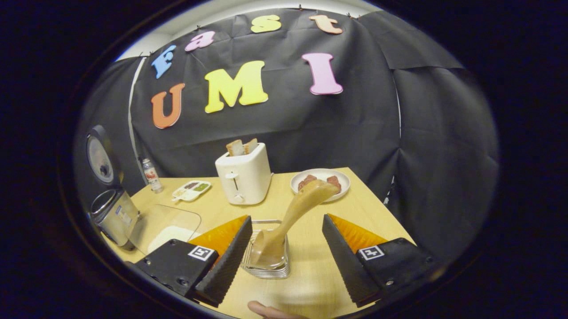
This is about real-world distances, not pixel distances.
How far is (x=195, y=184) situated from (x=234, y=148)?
31.9 centimetres

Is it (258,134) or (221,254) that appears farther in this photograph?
(258,134)

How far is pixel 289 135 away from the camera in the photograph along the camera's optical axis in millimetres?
681

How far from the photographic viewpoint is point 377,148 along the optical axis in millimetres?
686

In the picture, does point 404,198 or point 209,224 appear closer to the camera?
point 209,224

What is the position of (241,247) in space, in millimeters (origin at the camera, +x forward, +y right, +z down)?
(101, -39, 85)

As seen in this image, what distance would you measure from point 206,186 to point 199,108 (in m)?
0.48

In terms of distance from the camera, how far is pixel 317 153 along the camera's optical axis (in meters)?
0.71

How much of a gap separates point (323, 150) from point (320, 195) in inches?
23.50

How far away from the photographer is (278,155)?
28.17 inches

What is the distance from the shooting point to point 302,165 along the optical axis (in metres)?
0.73

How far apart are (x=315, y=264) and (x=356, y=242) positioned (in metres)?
0.17

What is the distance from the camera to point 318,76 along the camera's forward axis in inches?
22.54

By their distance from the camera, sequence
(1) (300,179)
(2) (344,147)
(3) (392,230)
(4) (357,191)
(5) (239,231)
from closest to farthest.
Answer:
1. (5) (239,231)
2. (3) (392,230)
3. (4) (357,191)
4. (1) (300,179)
5. (2) (344,147)

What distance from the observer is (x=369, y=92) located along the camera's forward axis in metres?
0.58

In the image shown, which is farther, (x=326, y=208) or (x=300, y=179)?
(x=300, y=179)

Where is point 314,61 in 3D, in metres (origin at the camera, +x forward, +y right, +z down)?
(0.547, 0.149, -0.597)

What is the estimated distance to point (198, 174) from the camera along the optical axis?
731 mm

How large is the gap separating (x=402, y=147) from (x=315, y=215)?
2.410ft

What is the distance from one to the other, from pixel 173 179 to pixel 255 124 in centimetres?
60.9

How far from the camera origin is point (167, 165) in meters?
0.70

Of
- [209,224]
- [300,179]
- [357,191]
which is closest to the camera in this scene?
[209,224]

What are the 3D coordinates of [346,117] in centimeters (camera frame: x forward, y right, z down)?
(64.1, 31.0, -26.3)
